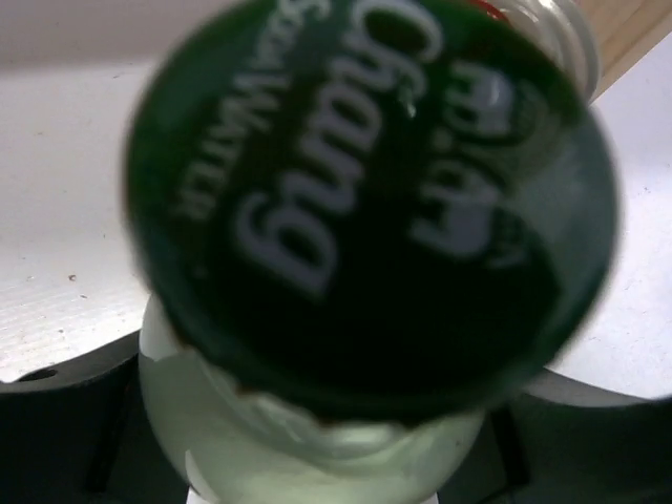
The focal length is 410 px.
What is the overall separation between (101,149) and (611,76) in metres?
0.255

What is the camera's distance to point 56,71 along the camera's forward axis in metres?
0.208

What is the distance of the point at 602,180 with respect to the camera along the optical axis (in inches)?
9.94

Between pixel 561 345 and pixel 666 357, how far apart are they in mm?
63

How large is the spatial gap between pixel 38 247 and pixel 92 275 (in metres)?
0.027

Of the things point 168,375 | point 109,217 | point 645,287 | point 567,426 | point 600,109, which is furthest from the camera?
point 600,109

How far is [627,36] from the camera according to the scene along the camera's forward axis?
0.186 meters

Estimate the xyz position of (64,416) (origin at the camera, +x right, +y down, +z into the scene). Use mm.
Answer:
(-29, 17, 43)

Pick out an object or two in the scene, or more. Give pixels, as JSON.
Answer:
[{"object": "green cap", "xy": [368, 200]}]

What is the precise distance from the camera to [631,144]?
0.268m

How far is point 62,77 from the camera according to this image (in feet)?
0.680

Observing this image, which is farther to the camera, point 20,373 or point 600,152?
point 600,152

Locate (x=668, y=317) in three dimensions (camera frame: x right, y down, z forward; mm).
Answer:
(186, 35, 226)

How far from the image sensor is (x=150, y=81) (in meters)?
0.215

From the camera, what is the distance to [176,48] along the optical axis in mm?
226

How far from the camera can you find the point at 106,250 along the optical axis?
0.599ft

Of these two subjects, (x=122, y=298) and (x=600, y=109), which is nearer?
(x=122, y=298)
